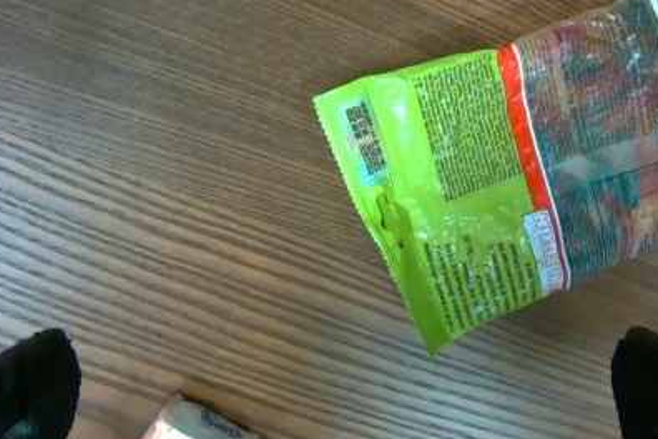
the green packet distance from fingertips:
18 cm.
